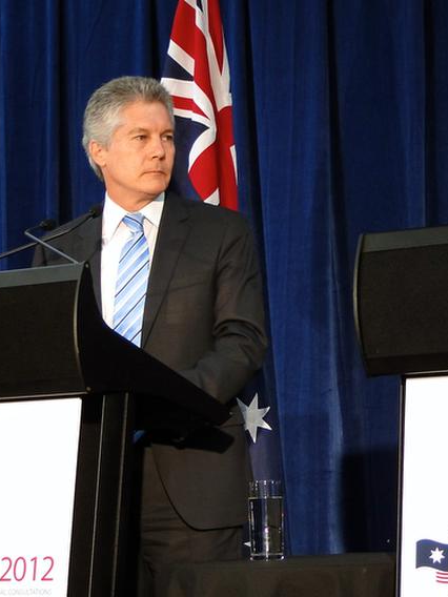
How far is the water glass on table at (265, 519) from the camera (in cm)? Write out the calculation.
Edges: (266, 479), (267, 559)
Real span ≈ 16.4 cm
Apparent span = √((267 - 266)² + (559 - 479)²) = 80 px
Focal length ≈ 1210 px
Depth = focal length · real span / apparent span = 1210 · 16.4 / 80 = 248.1 cm
